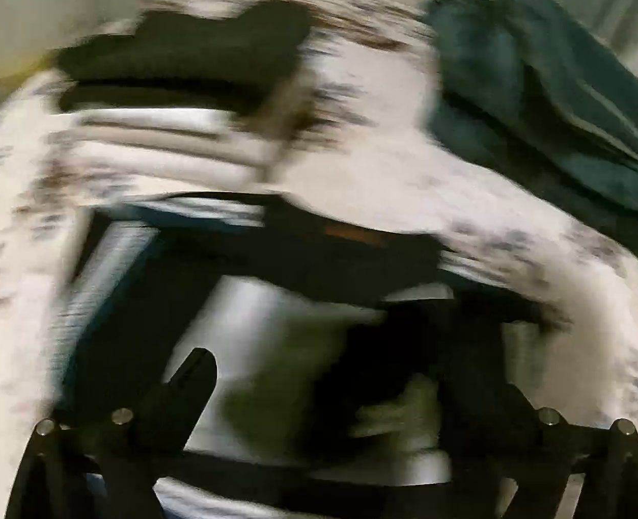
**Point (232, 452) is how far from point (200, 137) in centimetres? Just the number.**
28.0

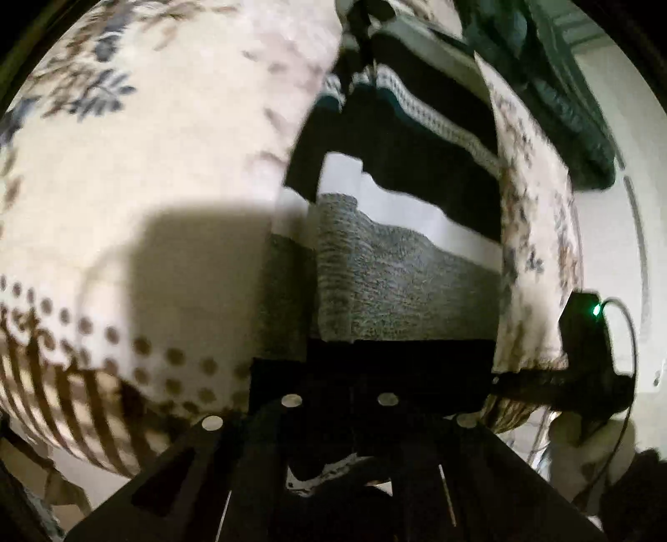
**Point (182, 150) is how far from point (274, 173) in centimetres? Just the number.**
6.5

